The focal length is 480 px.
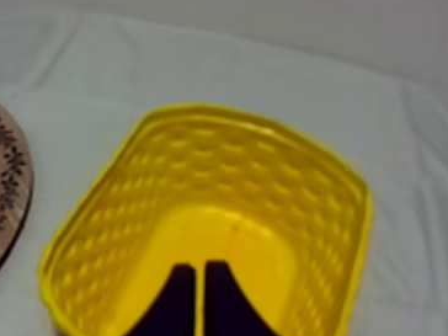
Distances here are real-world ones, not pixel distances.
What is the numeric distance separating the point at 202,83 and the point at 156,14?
0.144 meters

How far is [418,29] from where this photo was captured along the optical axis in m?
0.584

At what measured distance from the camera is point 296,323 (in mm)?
341

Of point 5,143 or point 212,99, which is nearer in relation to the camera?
point 5,143

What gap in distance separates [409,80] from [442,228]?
0.255 meters

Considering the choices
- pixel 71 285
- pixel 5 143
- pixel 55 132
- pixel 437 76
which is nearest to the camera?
pixel 71 285

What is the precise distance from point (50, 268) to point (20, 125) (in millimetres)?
245

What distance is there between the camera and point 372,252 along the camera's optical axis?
42.4cm

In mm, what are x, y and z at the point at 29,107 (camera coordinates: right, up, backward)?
(-204, 64, -473)

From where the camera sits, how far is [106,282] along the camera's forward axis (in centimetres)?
33.3

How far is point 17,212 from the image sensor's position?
14.69 inches

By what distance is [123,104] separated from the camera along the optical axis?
0.501 m

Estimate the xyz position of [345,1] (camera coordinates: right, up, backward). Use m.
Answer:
(0.156, 0.214, -0.577)

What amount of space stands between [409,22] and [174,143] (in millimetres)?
392

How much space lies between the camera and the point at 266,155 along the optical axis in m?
0.380

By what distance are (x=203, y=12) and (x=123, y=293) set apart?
397mm

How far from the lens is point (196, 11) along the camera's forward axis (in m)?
0.608

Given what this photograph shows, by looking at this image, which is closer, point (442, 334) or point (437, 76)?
point (442, 334)

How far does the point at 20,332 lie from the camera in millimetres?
319

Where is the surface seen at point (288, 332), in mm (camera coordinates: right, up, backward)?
(49, -123, -342)

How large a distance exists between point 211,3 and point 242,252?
0.350 m

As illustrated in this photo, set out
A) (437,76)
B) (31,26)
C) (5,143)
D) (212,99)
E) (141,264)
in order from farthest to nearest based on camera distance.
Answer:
(437,76) > (31,26) > (212,99) > (5,143) > (141,264)

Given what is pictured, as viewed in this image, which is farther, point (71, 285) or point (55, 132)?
point (55, 132)
